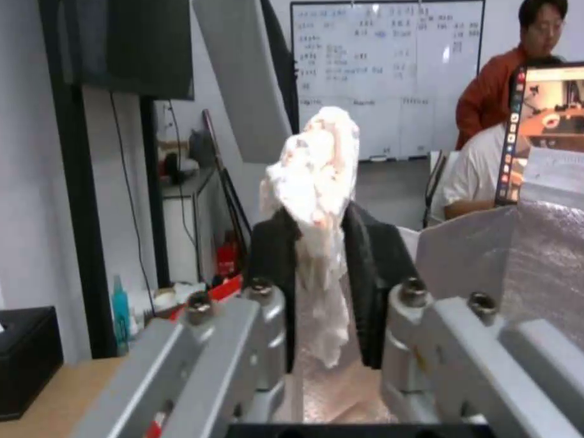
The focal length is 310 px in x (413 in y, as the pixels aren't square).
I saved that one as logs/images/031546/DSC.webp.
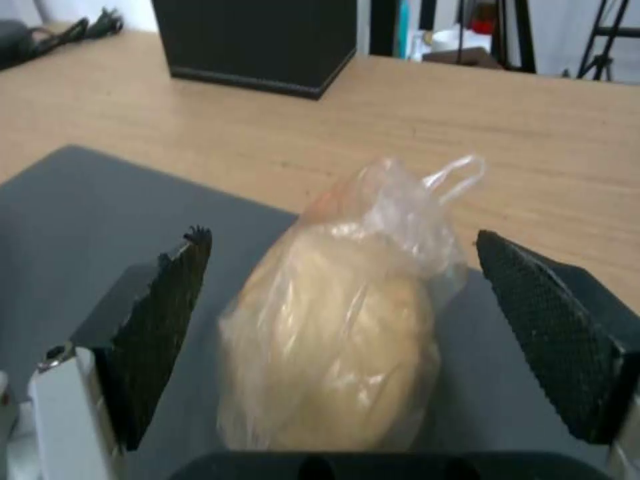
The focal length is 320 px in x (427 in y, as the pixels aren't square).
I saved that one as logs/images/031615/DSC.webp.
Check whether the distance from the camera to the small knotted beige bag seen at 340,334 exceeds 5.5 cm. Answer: Yep
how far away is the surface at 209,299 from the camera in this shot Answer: 17 cm
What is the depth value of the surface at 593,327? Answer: 7 cm
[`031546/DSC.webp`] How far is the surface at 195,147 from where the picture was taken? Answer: 241 cm
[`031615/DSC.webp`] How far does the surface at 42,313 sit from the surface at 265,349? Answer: 15 cm
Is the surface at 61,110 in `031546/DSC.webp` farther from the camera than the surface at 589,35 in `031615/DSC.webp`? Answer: Nope
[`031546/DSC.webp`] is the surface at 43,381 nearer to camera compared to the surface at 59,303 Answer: Yep
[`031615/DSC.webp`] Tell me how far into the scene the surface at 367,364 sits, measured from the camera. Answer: 9 cm
